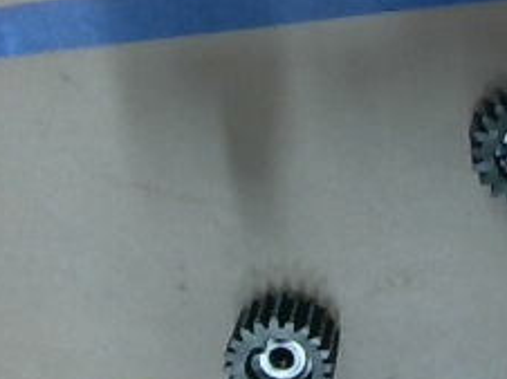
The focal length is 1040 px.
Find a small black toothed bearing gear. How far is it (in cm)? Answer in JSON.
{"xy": [283, 344], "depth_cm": 20.2}
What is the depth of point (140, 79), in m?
0.198
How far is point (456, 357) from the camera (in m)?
0.210
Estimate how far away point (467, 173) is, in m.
0.201
